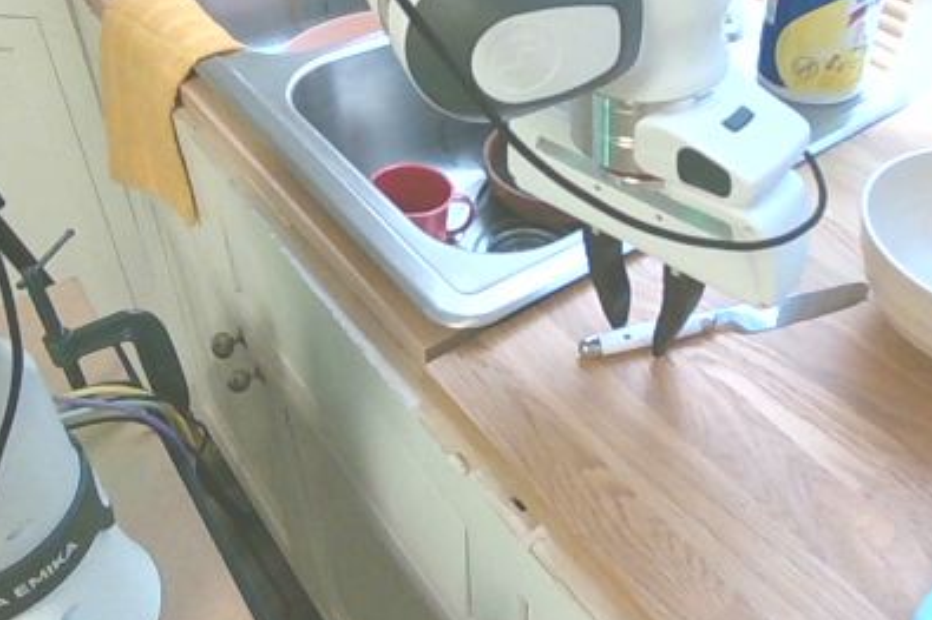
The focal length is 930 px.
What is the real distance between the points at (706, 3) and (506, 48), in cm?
10.4
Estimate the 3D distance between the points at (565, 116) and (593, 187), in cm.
4.7
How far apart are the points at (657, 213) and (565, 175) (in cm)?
7.0
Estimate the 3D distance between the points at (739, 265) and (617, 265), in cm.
12.0
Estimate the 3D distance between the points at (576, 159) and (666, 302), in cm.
10.6
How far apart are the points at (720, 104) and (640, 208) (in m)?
0.086
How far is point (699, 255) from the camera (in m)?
0.522
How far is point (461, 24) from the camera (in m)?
0.393
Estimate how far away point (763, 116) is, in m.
0.483
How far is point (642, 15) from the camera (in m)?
0.424
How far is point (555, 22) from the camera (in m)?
0.401
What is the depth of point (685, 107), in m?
0.470
